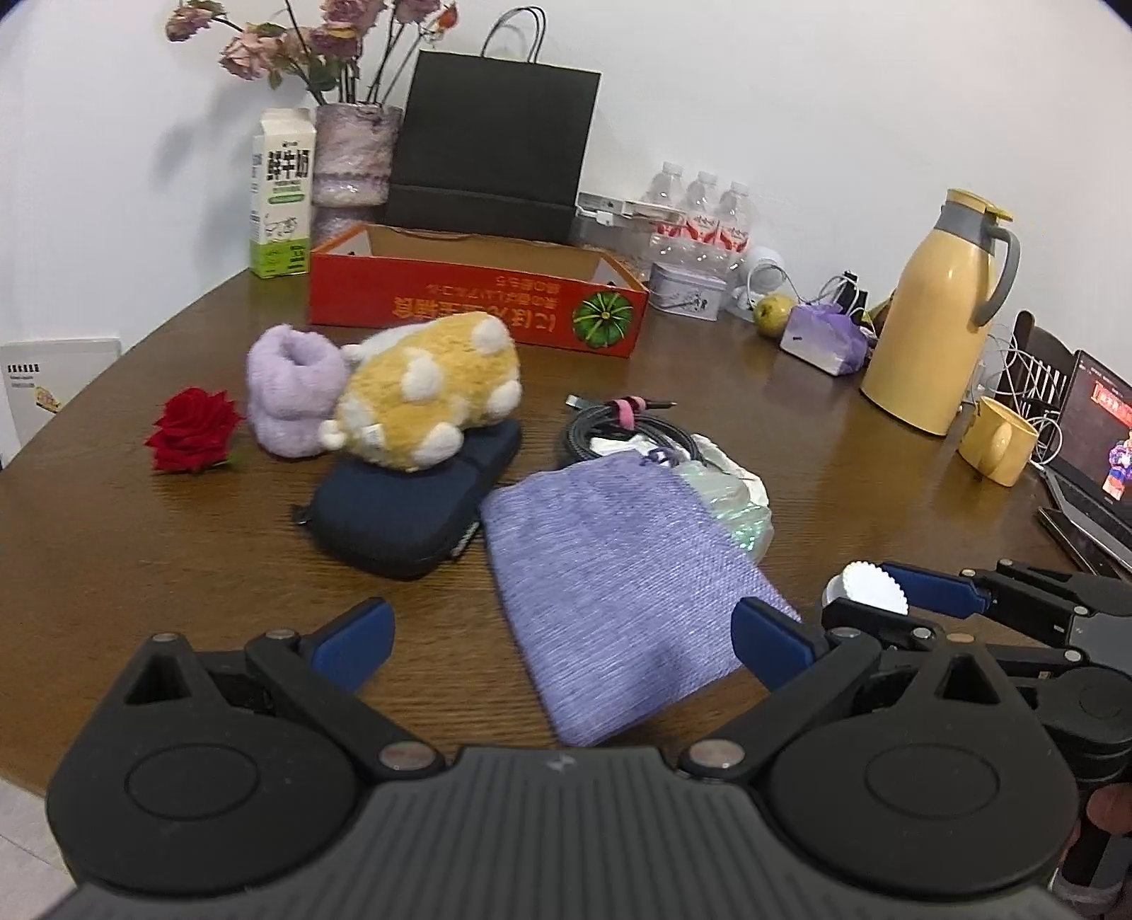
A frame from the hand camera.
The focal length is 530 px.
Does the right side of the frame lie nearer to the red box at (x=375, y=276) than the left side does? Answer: No
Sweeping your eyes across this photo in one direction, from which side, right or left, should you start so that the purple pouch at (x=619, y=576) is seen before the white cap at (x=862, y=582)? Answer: Left
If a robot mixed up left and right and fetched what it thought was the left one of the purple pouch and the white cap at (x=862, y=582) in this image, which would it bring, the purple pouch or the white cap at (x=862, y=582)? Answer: The white cap
